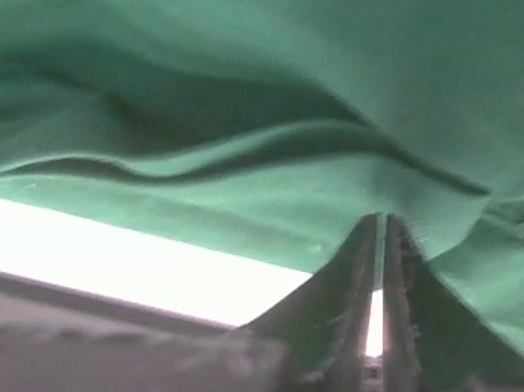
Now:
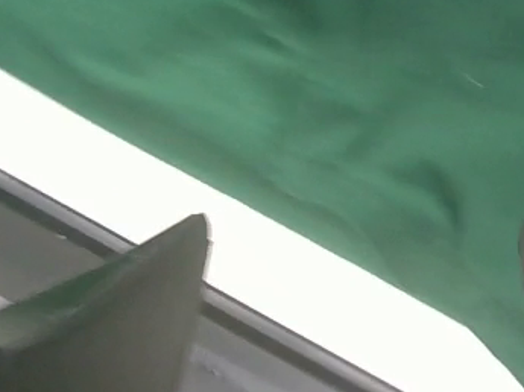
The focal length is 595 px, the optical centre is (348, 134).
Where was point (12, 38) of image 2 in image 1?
out of view
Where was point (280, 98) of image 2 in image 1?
out of view
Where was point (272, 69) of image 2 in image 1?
out of view
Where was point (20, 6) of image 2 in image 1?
out of view
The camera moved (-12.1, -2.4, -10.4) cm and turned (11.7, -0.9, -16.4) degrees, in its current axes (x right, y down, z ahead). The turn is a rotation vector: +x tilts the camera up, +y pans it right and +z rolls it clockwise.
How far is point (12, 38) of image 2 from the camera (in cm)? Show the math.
In image 1: out of view, so can't triangulate
Depth ≈ 28.4 cm
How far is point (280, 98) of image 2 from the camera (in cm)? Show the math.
In image 1: out of view, so can't triangulate
Depth ≈ 25.3 cm
